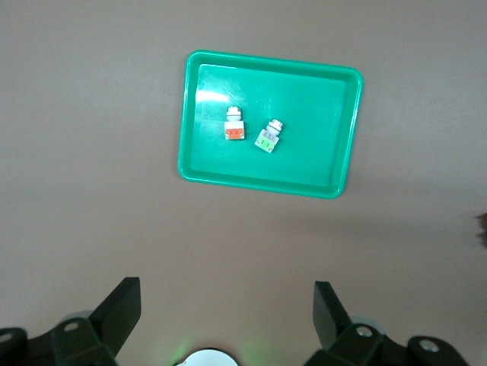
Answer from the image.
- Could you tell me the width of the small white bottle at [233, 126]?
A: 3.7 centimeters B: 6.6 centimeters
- A
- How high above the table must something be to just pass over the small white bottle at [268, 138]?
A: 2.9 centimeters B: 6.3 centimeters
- A
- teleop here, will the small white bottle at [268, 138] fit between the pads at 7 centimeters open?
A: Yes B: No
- A
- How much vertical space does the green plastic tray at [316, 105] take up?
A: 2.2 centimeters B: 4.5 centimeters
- A
